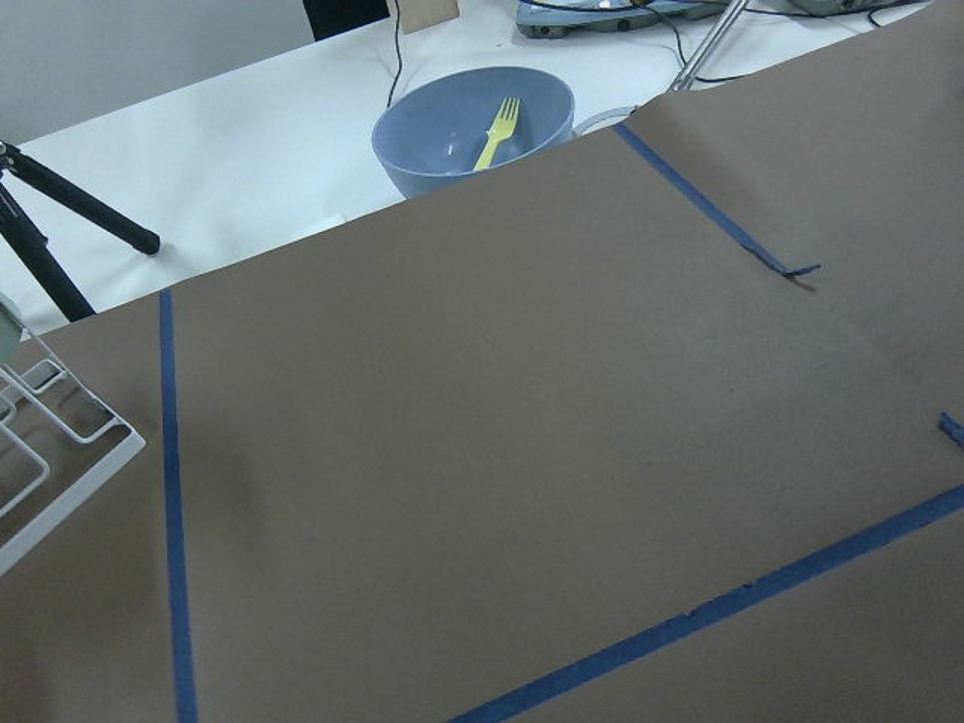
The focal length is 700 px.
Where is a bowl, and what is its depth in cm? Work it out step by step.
Position in the image: (430, 136)
Edges: (377, 156), (567, 86)
Apparent size = √((567 - 377)² + (156 - 86)²) = 202 px
Actual size ≈ 19.3 cm
Distance from the camera = focal length · actual size / apparent size = 700 · 19.3 / 202 = 66.9 cm
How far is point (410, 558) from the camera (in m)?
0.375
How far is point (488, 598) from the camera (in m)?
0.353
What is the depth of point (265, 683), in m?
0.348
